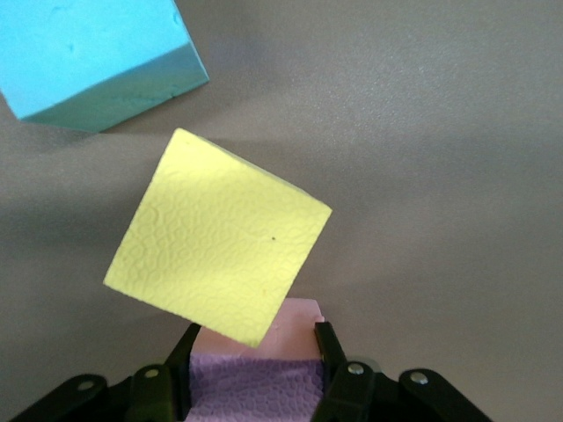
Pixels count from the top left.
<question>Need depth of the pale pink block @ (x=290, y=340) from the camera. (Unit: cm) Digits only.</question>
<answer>13.8</answer>
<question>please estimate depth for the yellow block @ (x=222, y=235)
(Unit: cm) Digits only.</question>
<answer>11.5</answer>
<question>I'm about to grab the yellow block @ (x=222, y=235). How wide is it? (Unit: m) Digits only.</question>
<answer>0.057</answer>
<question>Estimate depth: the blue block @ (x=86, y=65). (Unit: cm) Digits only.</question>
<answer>10.8</answer>
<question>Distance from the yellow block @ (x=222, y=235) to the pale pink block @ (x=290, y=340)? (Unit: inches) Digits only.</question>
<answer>2.2</answer>
